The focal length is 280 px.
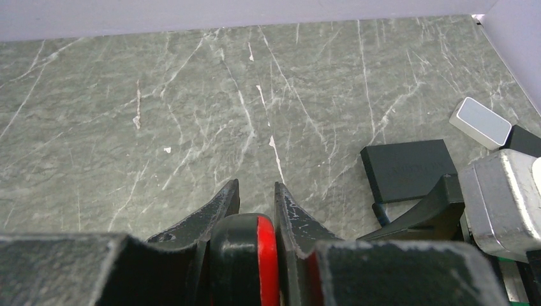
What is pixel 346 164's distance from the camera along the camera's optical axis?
1.611 ft

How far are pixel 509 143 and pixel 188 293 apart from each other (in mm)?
673

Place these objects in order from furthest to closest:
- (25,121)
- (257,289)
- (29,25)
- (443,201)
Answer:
(29,25)
(25,121)
(443,201)
(257,289)

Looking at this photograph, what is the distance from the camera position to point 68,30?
520 millimetres

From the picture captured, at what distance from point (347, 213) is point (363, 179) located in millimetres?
70

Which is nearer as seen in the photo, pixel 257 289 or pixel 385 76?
pixel 257 289

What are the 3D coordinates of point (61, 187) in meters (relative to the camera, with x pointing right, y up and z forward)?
(-0.317, -0.049, 0.415)

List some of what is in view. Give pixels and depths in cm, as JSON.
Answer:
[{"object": "small white case", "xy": [479, 121], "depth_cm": 54.3}]

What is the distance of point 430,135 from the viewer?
1.770 ft

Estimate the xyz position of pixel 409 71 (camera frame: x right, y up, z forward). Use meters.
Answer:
(0.309, 0.183, 0.602)

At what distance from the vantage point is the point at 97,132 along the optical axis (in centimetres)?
45.8

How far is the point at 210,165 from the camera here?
45.9 centimetres

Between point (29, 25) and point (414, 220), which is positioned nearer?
point (414, 220)

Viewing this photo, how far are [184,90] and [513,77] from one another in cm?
74.3

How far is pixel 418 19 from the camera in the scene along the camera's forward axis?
67.7 cm

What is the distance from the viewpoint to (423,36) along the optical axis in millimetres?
655

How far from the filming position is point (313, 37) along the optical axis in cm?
60.6

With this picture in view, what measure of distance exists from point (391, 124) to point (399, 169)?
0.353 feet
